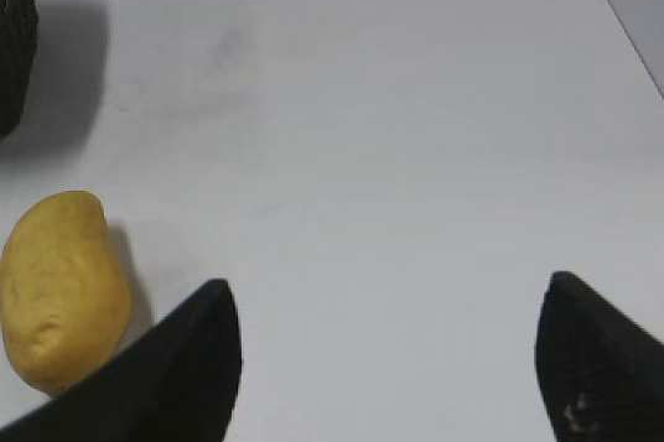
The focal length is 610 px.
For the basket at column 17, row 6, what's the left/right correction for the gripper (m)? Format: JSON Count right as positive.
=> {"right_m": -0.238}
Tell me the along-axis distance from the gripper's tips to the basket. [m] Format: JSON
=> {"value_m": 0.322}
Give the vertical distance between the gripper's pointing direction and the basket in the hand-mounted camera view. [m] Format: JSON Positive means up.
=> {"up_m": 0.023}
